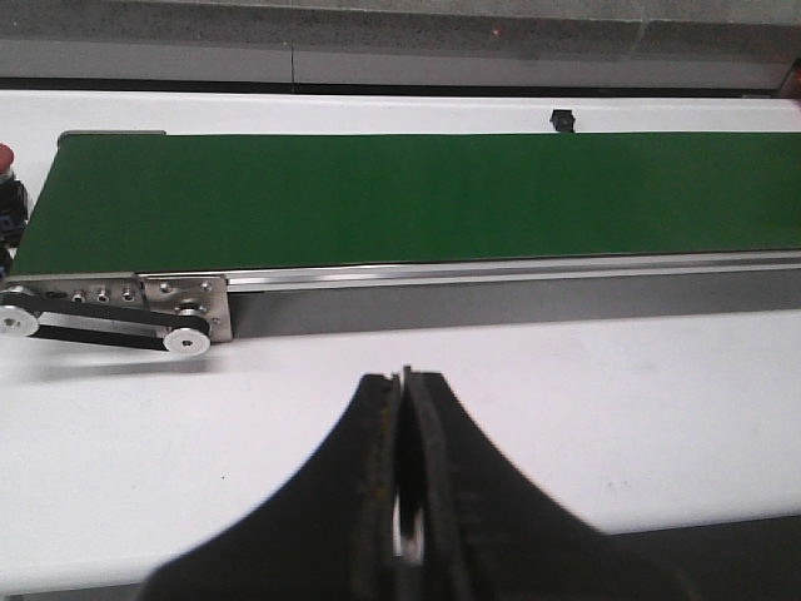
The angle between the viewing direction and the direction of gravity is 41°.
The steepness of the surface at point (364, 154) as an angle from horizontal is 1°.
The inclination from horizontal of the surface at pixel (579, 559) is 45°.
